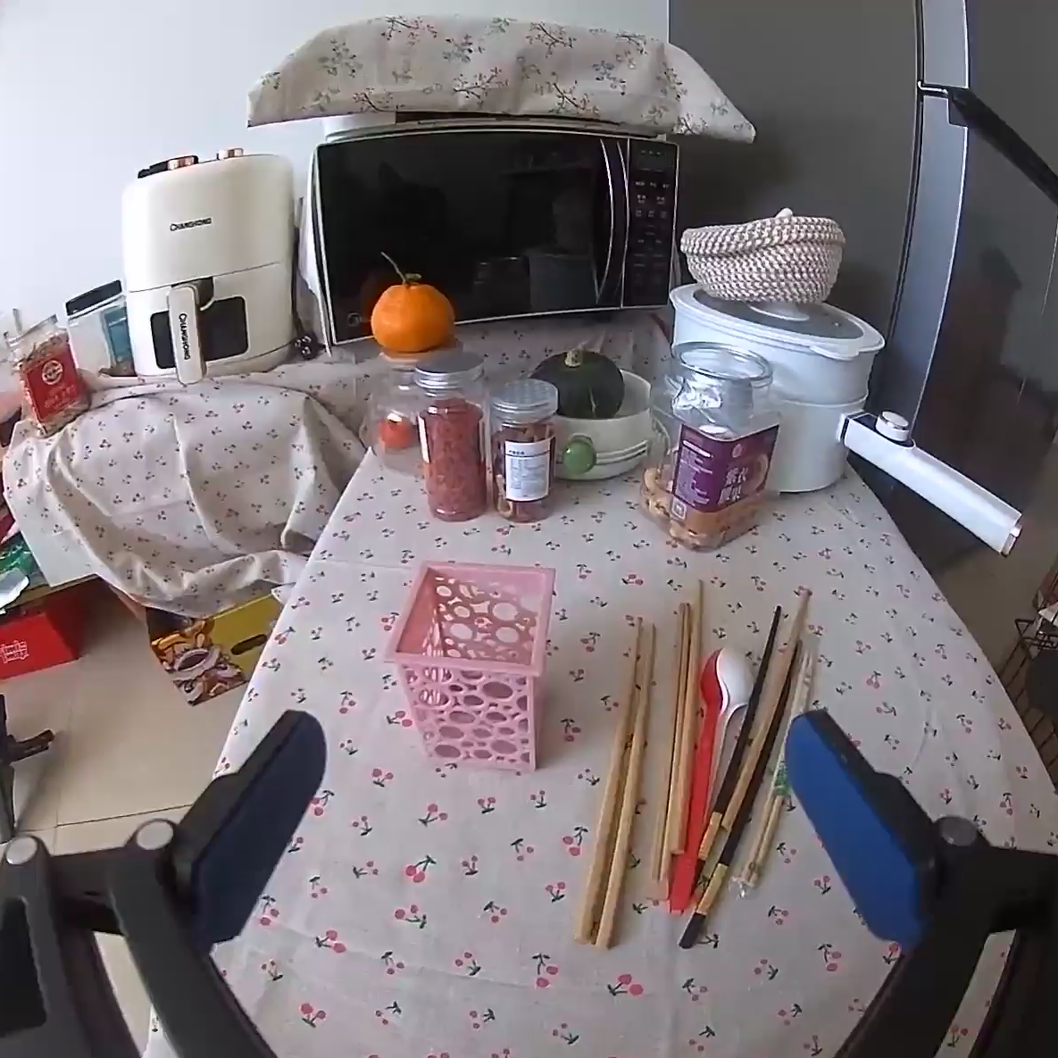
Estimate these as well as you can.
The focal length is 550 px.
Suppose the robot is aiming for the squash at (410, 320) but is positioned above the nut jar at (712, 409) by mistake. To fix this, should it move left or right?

Left.

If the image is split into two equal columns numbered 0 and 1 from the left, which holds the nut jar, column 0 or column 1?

Column 1.

